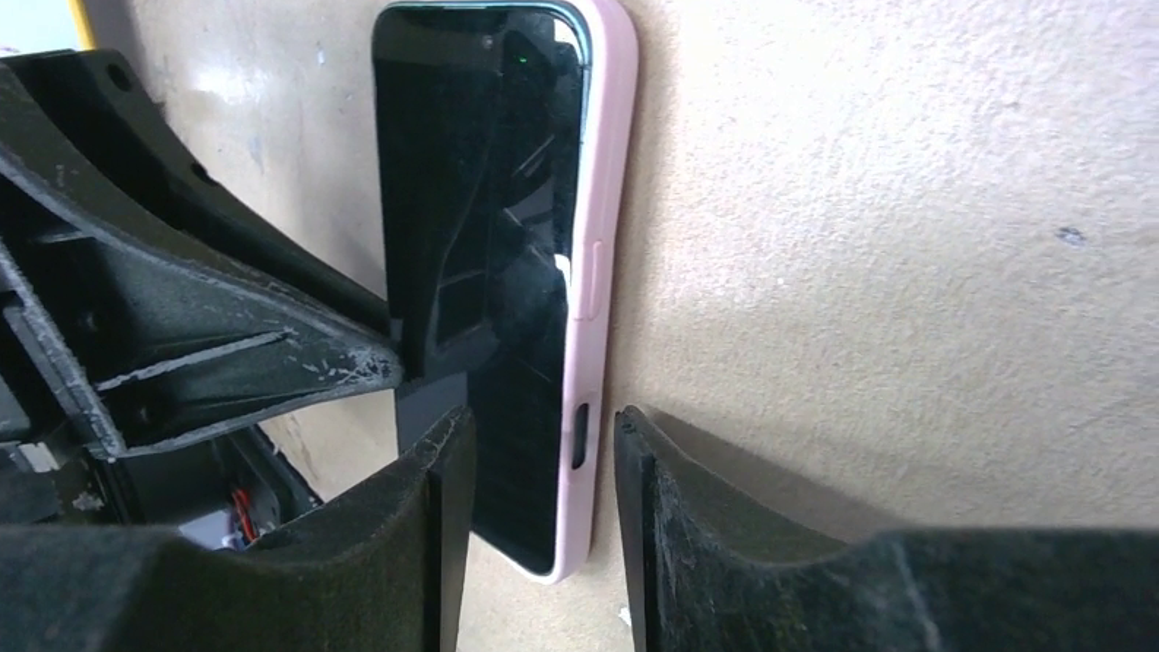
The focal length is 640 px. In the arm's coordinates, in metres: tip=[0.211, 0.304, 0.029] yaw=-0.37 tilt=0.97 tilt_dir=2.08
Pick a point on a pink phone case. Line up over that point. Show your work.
Pink phone case: pixel (610, 28)
Spot straight below the gripper: (559, 413)
Gap right in the image ≈ 0.011 m
Gap up in the image ≈ 0.083 m
Image right, in the arm's axes = (cos(yaw), sin(yaw)) = (cos(-0.37), sin(-0.37)) = (0.932, -0.362)
Image up, in the arm's axes = (-sin(yaw), cos(yaw)) = (0.362, 0.932)
Move = gap right × image right + gap up × image up = 0.011 × (0.932, -0.362) + 0.083 × (0.362, 0.932) = (0.040, 0.073) m
New position = tip + move = (0.211, 0.304) + (0.040, 0.073) = (0.251, 0.377) m
Length of the move = √(0.040² + 0.073²) = 0.083 m
Lined up before the move (within 0.02 m)? 0.083 ≥ 0.02, so no
